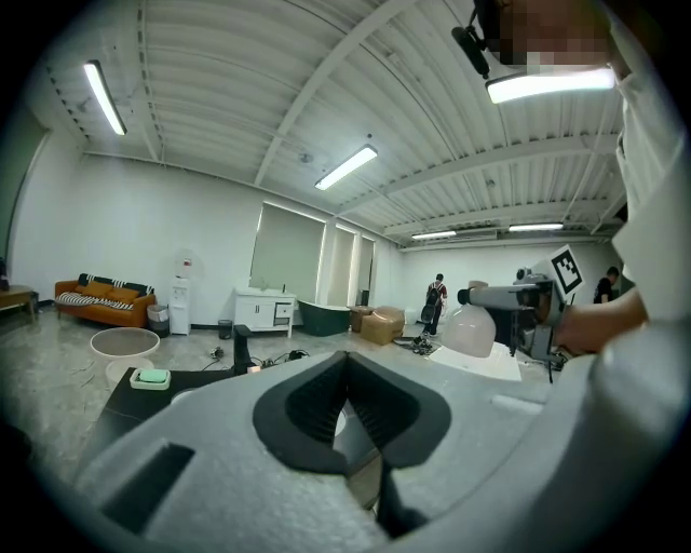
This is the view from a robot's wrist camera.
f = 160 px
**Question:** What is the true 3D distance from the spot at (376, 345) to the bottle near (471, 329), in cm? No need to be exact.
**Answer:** 314 cm

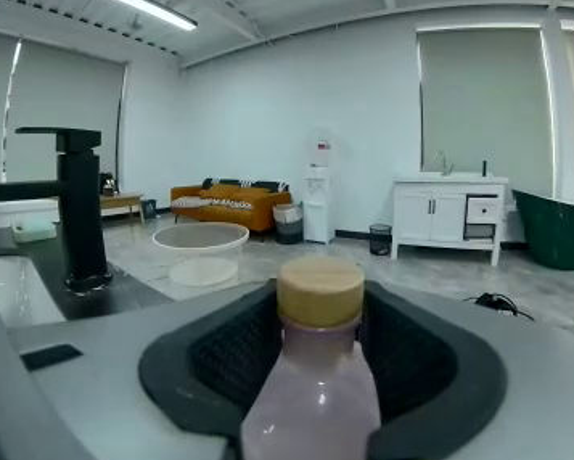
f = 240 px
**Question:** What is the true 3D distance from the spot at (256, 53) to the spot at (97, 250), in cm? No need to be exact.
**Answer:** 380 cm

